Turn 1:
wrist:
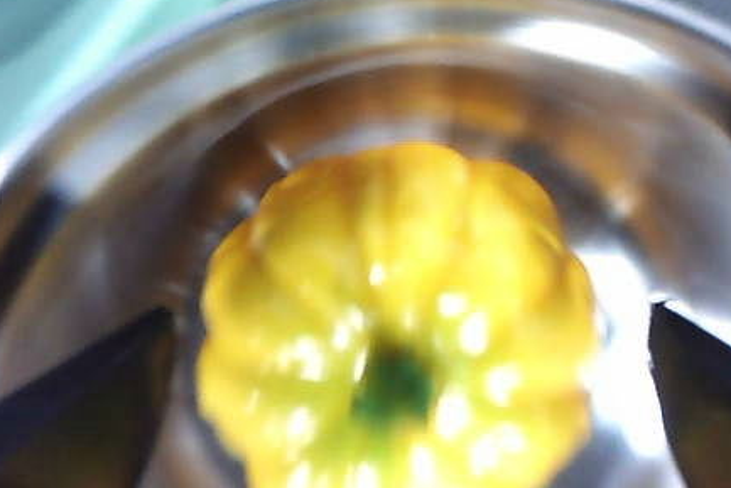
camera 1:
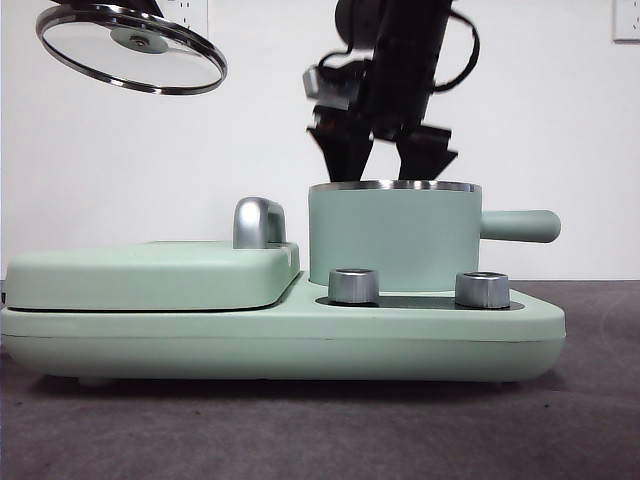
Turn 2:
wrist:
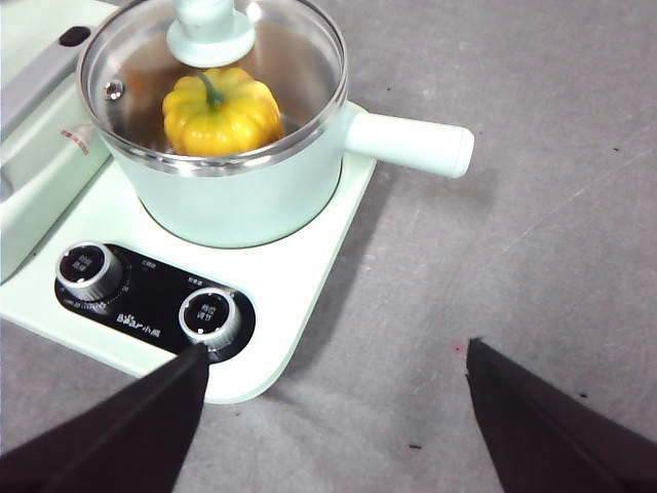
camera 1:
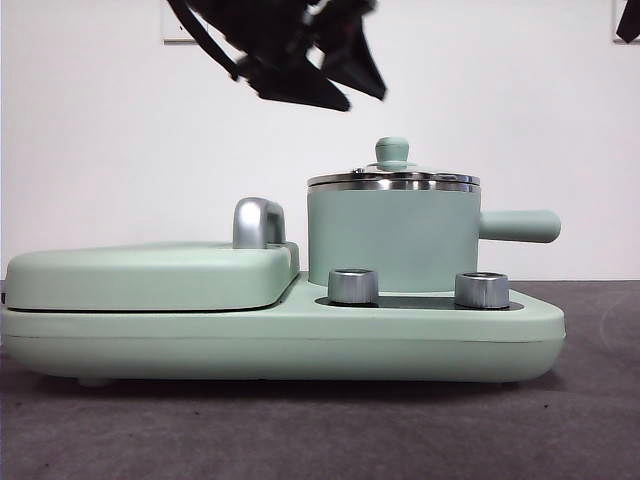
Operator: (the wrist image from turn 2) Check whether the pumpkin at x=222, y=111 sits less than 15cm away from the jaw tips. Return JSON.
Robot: {"answer": false}
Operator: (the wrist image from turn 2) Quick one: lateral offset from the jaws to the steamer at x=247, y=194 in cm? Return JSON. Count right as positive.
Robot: {"right_cm": -5.2}
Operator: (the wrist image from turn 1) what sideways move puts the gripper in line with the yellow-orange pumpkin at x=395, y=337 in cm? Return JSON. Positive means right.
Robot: {"right_cm": -0.3}
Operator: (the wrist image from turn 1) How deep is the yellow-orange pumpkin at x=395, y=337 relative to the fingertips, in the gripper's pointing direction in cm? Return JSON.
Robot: {"answer_cm": 0.5}
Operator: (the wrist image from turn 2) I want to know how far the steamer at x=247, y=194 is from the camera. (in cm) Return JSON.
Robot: {"answer_cm": 26.7}
